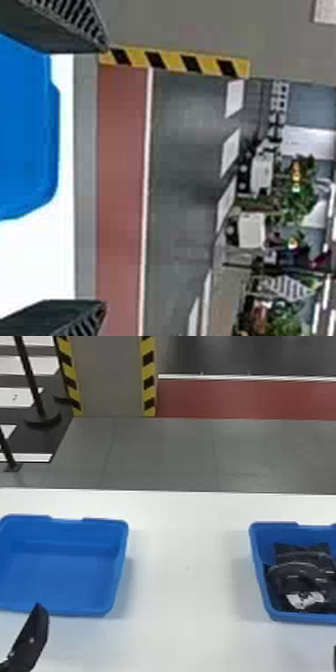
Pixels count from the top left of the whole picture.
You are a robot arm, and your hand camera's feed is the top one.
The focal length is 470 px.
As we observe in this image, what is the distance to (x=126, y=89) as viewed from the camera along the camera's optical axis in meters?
3.173

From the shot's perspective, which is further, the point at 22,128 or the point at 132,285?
the point at 132,285

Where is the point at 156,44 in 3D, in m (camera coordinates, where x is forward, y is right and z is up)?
(2.473, -0.048, 0.636)

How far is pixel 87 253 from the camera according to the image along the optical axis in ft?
8.733

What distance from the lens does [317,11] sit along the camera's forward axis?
2215 mm

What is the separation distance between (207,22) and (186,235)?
3.234 m

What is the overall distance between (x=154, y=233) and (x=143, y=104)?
1.102 m

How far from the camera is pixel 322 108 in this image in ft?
38.155

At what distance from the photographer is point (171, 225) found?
4.555 meters

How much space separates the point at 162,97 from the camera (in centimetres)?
388.4

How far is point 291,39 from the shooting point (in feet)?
7.467

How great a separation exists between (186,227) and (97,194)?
243.8cm

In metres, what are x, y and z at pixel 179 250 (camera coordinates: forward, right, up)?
(5.008, 0.142, -0.877)

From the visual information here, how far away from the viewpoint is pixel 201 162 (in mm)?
5664

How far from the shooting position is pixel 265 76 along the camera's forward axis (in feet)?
7.668

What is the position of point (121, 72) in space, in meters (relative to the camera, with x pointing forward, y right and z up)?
(3.086, -0.272, 0.605)

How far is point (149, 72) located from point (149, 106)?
253 millimetres

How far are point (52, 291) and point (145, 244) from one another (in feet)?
10.213

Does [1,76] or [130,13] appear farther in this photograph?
[130,13]

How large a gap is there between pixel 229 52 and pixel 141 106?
124.6 centimetres

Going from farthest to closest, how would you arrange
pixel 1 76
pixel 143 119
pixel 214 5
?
pixel 143 119 > pixel 214 5 > pixel 1 76

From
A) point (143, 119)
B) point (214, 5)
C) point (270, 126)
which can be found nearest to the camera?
point (214, 5)

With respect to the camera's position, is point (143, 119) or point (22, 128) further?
point (143, 119)
